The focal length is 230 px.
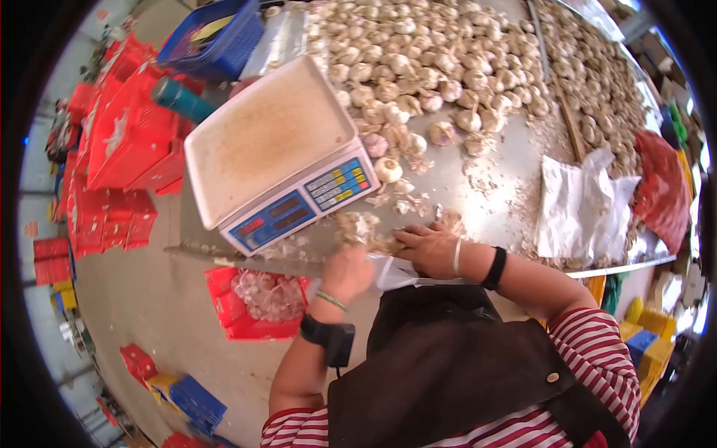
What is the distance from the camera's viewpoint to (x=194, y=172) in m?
0.358

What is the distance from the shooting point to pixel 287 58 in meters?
0.443

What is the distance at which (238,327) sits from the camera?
1.056m

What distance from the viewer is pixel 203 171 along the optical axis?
1.174 feet

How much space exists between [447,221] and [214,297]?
47.96 inches

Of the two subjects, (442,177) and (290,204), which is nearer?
(290,204)

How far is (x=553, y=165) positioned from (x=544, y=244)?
20.5cm

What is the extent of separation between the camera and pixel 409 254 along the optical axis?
1.402 feet

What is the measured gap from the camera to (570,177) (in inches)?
15.90

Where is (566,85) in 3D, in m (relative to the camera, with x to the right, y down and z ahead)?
(0.587, -0.412, 0.372)

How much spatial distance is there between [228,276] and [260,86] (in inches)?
45.50

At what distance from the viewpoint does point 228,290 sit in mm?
1112

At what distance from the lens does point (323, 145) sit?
35.6 centimetres

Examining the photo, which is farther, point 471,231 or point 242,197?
point 471,231

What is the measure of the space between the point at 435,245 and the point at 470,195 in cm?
16.7

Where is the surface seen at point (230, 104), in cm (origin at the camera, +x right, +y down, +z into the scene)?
(-27.7, -24.7, 35.5)

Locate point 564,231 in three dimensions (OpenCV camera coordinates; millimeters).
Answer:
(507, 13, 422)

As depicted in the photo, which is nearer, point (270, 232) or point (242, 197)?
point (242, 197)

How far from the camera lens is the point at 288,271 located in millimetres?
478

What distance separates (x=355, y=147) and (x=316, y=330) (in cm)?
30.5

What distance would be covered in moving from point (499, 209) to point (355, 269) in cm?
35.5
